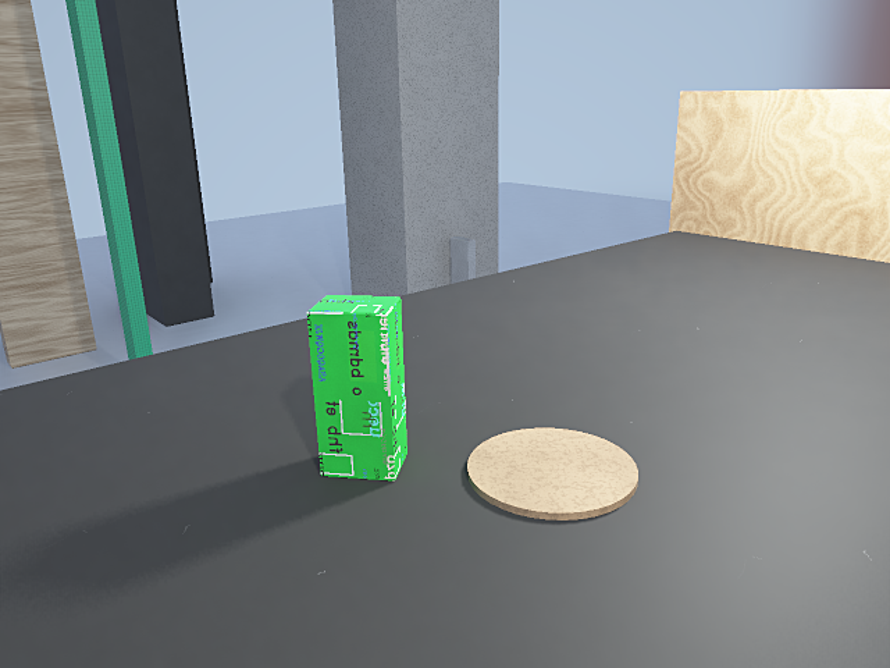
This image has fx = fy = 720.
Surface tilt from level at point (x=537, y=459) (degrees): 0
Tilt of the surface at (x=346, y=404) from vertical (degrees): 0
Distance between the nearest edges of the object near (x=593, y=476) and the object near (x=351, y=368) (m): 0.036
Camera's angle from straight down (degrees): 71
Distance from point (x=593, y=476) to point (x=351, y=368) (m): 0.136
